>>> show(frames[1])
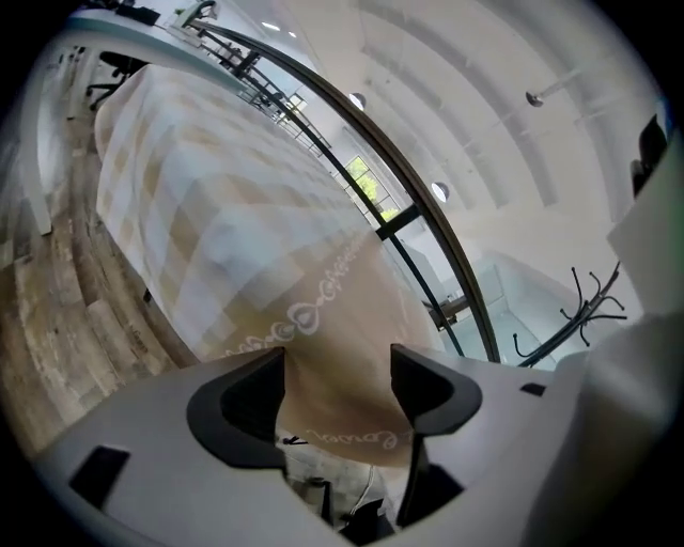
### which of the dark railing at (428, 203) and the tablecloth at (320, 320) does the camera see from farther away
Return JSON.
{"estimate": "dark railing"}

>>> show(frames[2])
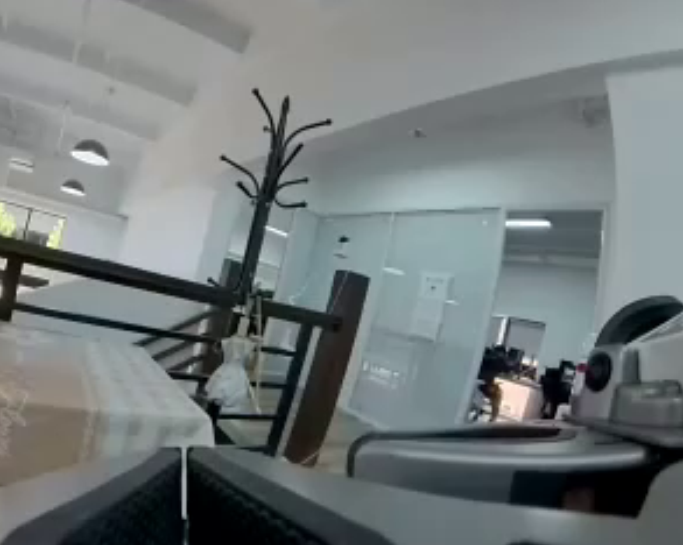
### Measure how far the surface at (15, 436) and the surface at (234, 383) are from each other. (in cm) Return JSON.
{"estimate_cm": 64.4}

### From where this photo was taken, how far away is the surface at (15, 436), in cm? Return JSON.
{"estimate_cm": 40.6}

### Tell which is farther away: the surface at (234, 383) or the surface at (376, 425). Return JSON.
{"estimate": "surface at (376, 425)"}

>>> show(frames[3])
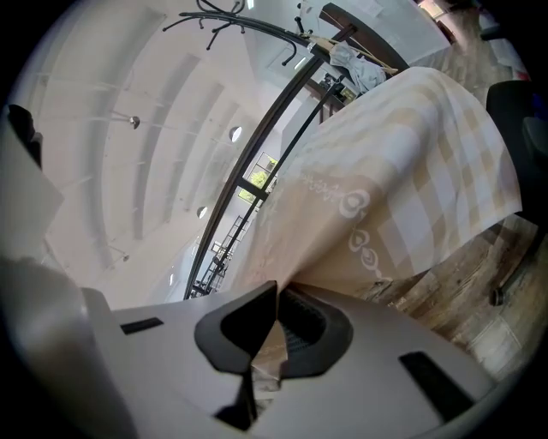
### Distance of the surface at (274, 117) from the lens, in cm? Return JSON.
{"estimate_cm": 54.9}

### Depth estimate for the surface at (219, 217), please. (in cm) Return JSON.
{"estimate_cm": 79.4}

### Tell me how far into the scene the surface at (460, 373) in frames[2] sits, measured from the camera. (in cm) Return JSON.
{"estimate_cm": 346.3}

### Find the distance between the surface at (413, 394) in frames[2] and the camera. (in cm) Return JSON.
{"estimate_cm": 369.5}

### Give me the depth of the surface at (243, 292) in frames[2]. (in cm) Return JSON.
{"estimate_cm": 112.1}

